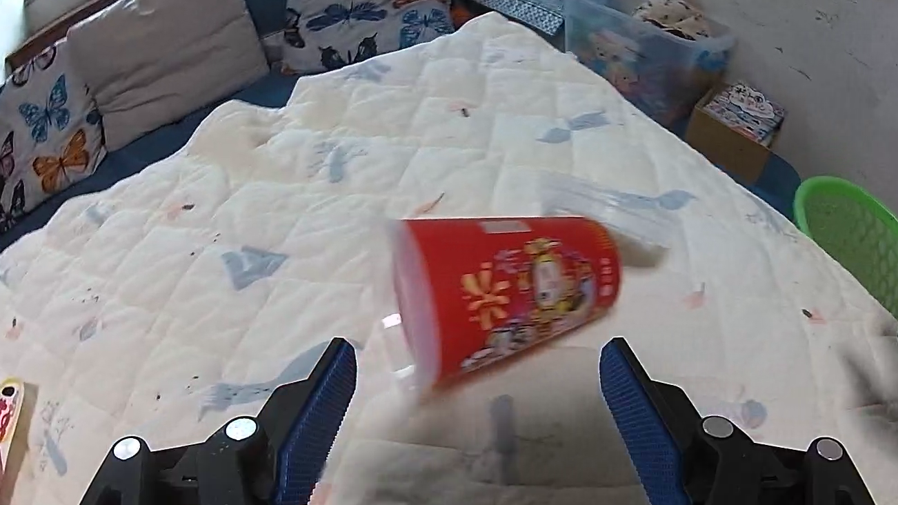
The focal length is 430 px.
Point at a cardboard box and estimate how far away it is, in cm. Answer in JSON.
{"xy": [718, 141], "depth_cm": 82.6}
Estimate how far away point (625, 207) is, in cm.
30.4
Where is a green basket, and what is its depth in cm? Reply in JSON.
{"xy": [837, 212], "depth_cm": 42.6}
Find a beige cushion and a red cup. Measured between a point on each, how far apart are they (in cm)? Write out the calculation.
Beige cushion: pixel (178, 44), depth ≈ 94.3 cm
Red cup: pixel (481, 288), depth ≈ 16.9 cm
Gap in the image plane ≈ 106.0 cm
Depth gap = 94.3 - 16.9 = 77.4 cm
Distance = sqrt(gap in the image plane^2 + depth gap^2) = sqrt(106.0^2 + 77.4^2) = 131.3 cm
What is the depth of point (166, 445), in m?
0.17
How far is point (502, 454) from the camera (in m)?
0.18
